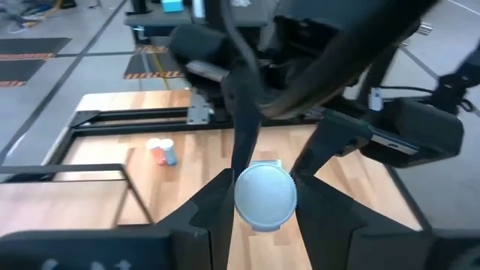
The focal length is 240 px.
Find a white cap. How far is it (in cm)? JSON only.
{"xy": [265, 190], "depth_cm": 9.7}
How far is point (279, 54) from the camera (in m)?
0.152
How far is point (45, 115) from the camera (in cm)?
190.2
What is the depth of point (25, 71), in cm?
234.4
